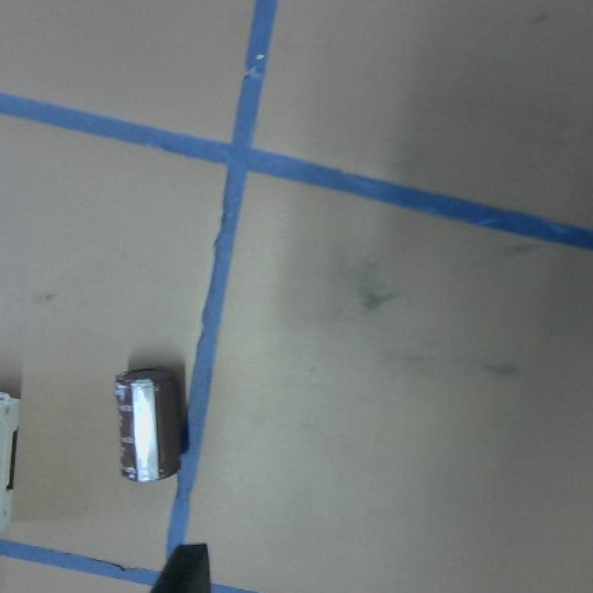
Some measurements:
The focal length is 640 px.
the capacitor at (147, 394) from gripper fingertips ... 20.0 centimetres
